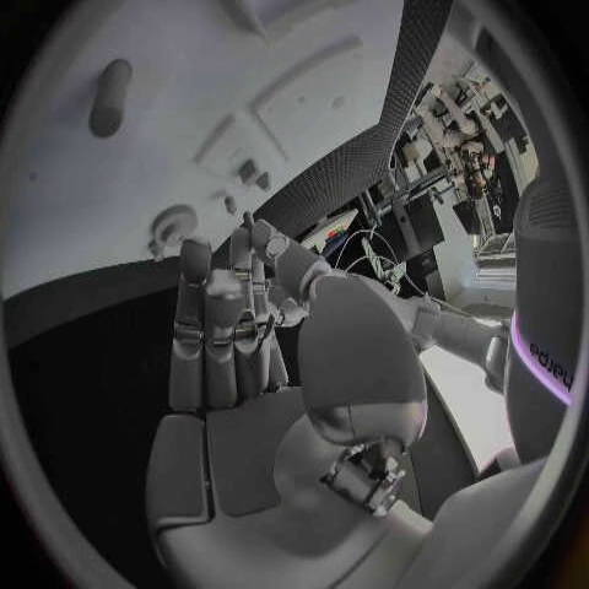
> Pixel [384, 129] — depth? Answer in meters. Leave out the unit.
0.223
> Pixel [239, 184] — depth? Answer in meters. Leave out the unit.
0.200
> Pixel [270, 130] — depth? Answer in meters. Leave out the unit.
0.141
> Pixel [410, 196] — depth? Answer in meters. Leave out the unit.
0.933
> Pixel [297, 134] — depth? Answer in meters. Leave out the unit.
0.165
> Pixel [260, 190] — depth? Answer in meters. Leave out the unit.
0.245
